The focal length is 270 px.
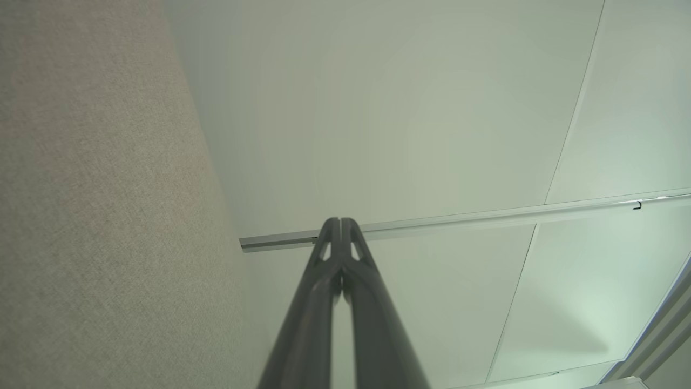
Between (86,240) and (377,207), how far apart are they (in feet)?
1.282

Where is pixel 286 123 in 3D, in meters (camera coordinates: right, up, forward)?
(-0.092, 0.106, 0.430)

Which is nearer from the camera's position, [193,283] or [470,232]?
[193,283]

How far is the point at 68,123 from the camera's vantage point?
161 mm

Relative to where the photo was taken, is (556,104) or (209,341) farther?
(556,104)

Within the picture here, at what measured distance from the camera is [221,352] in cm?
33.8

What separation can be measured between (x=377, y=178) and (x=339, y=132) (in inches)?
4.02

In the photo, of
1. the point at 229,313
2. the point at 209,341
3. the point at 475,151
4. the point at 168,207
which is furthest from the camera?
the point at 475,151

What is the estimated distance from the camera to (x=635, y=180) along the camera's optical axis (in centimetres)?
53.3

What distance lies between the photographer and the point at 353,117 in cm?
41.2

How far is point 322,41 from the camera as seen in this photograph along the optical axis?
0.373 meters

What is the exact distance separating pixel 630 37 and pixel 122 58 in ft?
2.268

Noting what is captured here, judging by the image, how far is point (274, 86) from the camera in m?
0.416

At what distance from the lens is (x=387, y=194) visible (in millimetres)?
474

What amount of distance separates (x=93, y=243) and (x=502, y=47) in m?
0.501

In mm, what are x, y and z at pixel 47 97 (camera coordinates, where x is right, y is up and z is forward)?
(-175, 55, 148)

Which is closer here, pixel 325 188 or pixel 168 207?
pixel 168 207

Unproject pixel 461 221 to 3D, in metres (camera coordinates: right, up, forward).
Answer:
(0.223, -0.062, 0.506)

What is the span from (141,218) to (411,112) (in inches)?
14.27

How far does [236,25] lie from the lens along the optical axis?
42.4cm

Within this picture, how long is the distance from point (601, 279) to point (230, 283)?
923mm

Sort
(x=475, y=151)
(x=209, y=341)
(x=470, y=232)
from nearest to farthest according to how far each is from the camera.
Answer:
(x=209, y=341), (x=475, y=151), (x=470, y=232)

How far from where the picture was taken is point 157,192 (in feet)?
0.787
